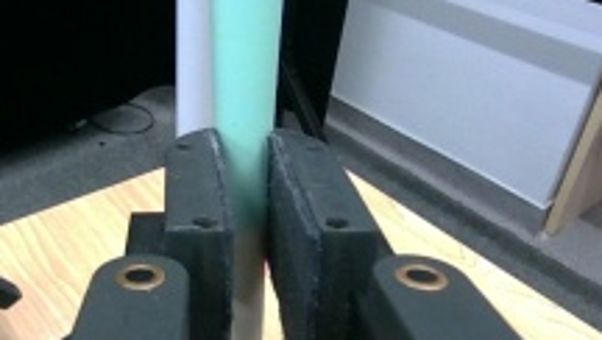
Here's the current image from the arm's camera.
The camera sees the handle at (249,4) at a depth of 88 millimeters.
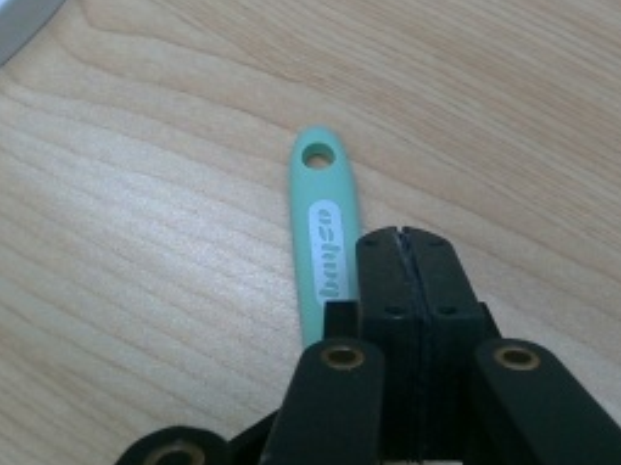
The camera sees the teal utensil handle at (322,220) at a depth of 100 millimeters.
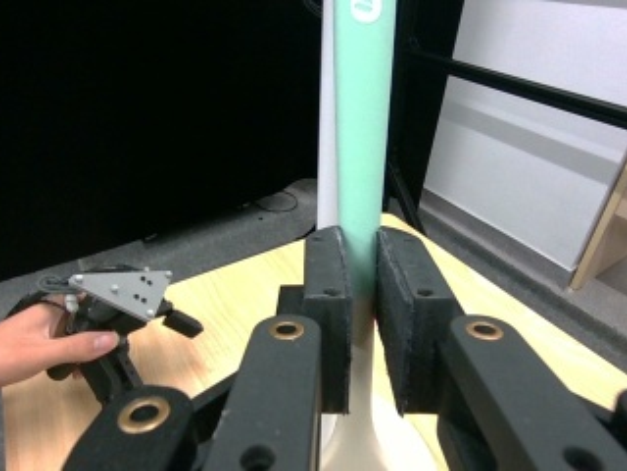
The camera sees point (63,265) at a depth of 1484 millimeters.
